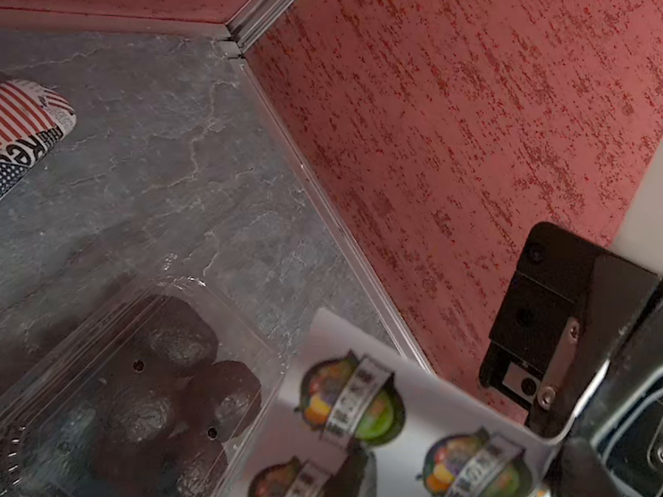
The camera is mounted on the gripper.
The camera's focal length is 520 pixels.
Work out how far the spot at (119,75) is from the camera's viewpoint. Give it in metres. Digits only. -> 0.639
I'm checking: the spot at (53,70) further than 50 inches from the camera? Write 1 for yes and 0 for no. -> 0
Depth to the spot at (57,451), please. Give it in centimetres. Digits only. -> 38.4
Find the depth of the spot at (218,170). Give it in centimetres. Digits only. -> 67.5
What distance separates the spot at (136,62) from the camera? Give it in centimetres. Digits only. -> 66.3
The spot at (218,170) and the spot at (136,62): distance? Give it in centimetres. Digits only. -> 14.7
